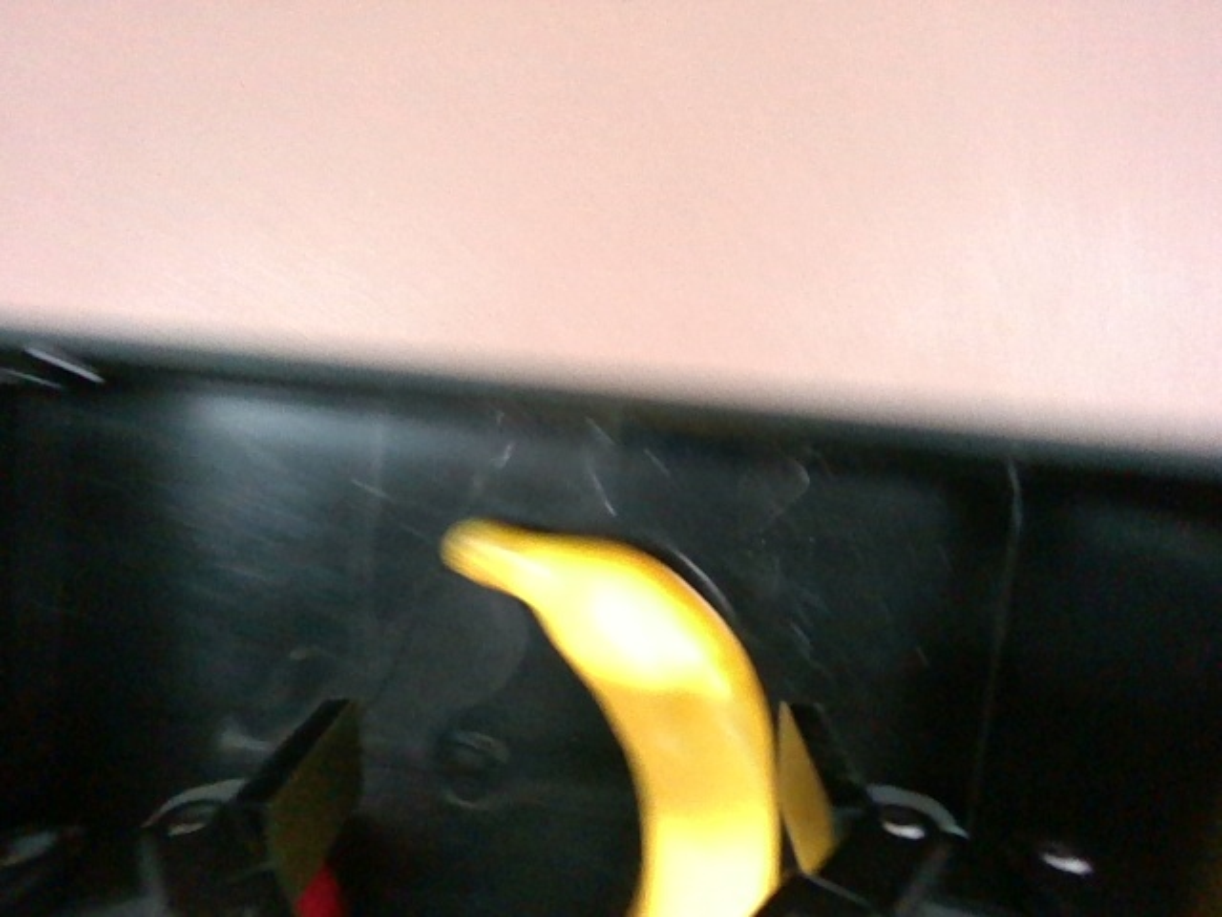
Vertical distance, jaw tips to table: 59 millimeters
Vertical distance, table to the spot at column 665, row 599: 29 millimeters
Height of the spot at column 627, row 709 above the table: 30 millimeters
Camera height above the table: 216 millimeters
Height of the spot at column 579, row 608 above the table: 28 millimeters
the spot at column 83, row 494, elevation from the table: 0 millimeters
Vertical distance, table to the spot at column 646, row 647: 32 millimeters
